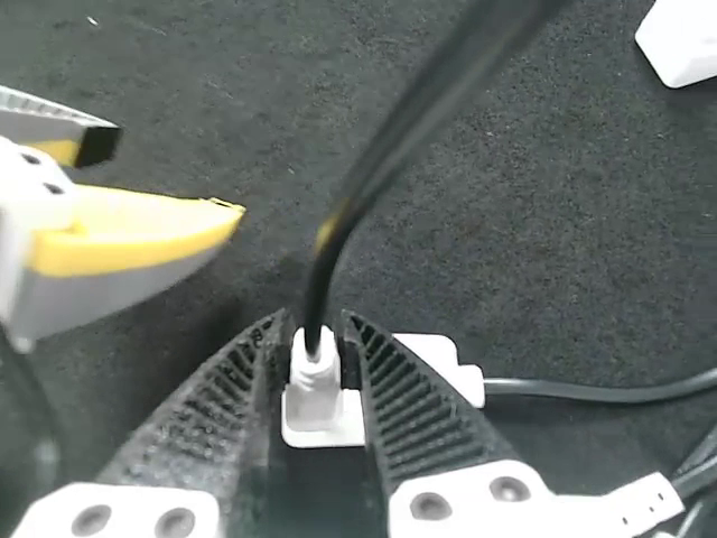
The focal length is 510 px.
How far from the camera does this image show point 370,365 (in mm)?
111

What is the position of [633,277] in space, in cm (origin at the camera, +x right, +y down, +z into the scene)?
(9.1, 0.5, 16.6)

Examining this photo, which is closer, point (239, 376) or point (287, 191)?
point (239, 376)

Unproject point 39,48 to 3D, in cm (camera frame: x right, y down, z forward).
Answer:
(-13.0, -8.8, 21.1)

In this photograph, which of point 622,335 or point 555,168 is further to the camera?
point 555,168

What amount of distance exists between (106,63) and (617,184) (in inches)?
7.91

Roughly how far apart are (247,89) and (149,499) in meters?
0.162

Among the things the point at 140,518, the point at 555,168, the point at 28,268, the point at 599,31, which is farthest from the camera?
the point at 599,31

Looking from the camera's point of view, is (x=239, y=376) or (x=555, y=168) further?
(x=555, y=168)

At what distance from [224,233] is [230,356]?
0.116 feet

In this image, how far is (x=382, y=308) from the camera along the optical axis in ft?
0.542

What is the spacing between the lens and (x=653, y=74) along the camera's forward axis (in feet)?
0.639

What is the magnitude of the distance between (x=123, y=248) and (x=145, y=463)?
0.138 feet

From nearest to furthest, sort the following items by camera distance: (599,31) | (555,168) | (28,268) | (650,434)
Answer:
(28,268) < (650,434) < (555,168) < (599,31)

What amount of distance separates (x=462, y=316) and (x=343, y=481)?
0.061 metres

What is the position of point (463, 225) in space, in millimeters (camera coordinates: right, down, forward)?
(38, -12, 175)

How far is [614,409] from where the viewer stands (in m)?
0.152

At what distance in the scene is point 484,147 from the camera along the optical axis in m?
0.185

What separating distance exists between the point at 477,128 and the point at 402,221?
1.87 inches

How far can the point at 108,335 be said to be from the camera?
165 mm

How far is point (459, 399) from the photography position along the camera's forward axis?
9.7 cm

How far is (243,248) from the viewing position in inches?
6.87

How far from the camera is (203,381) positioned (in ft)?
0.330
